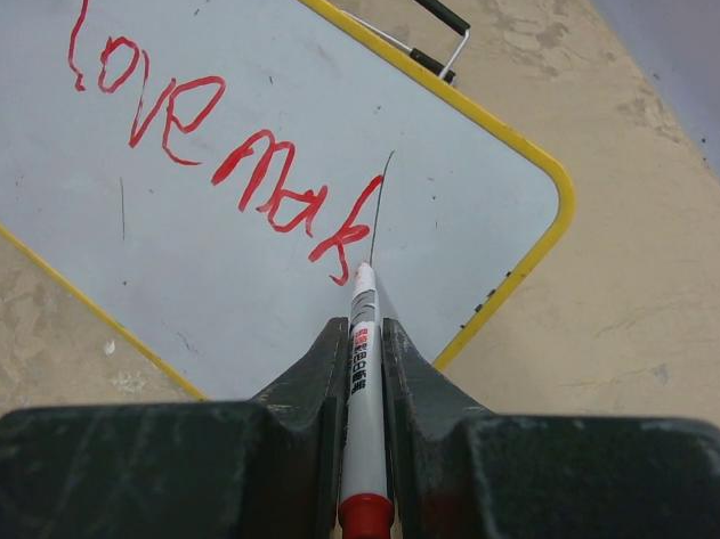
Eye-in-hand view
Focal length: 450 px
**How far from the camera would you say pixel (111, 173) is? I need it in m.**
It's roughly 0.242m from the lens.

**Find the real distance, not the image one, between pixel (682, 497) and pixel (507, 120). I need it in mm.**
Looks like 474mm.

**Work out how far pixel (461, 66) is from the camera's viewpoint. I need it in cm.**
Maybe 47.5cm.

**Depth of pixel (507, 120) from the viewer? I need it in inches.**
The depth is 17.9in.

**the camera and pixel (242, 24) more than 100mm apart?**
yes

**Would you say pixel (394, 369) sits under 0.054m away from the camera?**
no

